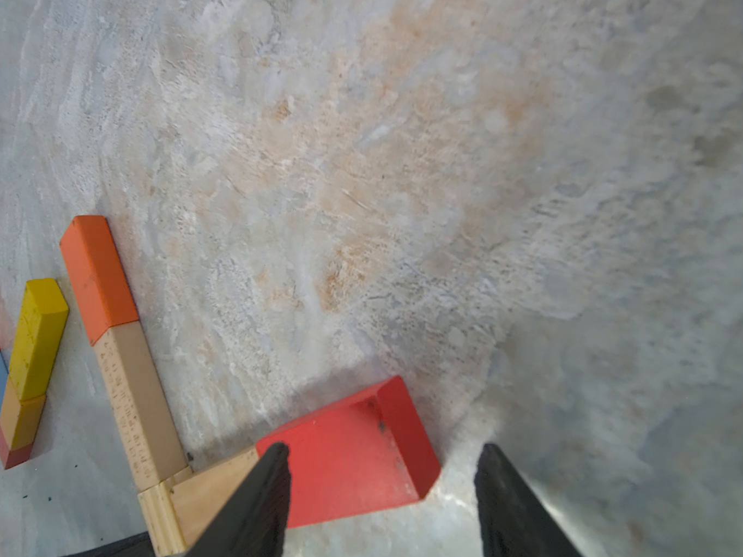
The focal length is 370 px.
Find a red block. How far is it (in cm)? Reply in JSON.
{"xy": [364, 463], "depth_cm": 10.8}
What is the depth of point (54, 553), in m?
0.299
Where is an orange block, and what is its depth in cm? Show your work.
Pixel: (95, 274)
Endpoints: (77, 216), (113, 326)
Size in pixels = sqrt((113 - 77)^2 + (326 - 216)^2) = 116 px
Actual size: about 5.9 cm
Distance = focal length * actual size / size in pixels = 370 * 5.9 / 116 = 18.8 cm
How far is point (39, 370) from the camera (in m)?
0.260
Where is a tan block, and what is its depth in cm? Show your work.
Pixel: (139, 406)
Endpoints: (114, 413), (165, 397)
Size in pixels = sqrt((165 - 114)^2 + (413 - 397)^2) = 53 px
Actual size: about 2.7 cm
Distance = focal length * actual size / size in pixels = 370 * 2.7 / 53 = 18.8 cm
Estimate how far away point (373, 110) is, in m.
0.113
